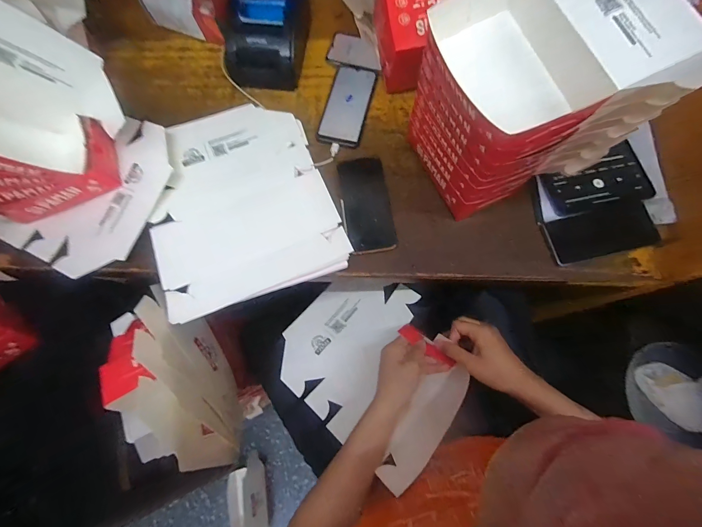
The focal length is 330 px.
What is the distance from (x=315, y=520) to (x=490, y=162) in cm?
52.7

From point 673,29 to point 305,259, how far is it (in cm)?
50.1

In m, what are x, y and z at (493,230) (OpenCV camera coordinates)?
(0.244, -0.057, 0.564)

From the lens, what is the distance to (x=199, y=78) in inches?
25.32

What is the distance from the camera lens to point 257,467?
1102mm

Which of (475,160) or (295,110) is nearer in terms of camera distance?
(475,160)

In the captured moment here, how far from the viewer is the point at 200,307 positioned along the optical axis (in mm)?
503

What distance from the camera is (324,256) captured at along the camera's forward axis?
52.9 centimetres

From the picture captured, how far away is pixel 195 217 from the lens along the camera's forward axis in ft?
1.82

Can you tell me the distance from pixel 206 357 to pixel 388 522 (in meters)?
0.35

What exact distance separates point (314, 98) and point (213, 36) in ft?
0.80

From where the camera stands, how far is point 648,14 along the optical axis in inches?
13.26

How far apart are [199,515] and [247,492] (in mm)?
271

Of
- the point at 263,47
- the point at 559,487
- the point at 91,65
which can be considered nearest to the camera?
the point at 559,487

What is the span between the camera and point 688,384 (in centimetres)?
62.8

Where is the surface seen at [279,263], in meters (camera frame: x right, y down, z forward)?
(-0.117, 0.000, 0.536)

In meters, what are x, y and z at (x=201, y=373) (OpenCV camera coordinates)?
(-0.227, 0.167, 0.501)

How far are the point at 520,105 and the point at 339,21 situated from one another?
0.48 metres

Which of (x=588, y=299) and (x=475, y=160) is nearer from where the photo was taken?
(x=475, y=160)

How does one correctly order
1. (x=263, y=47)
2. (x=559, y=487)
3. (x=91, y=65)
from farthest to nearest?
(x=263, y=47), (x=91, y=65), (x=559, y=487)

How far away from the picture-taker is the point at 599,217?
1.742 feet

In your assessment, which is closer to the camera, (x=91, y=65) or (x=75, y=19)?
(x=91, y=65)

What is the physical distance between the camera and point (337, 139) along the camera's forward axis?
0.59 metres
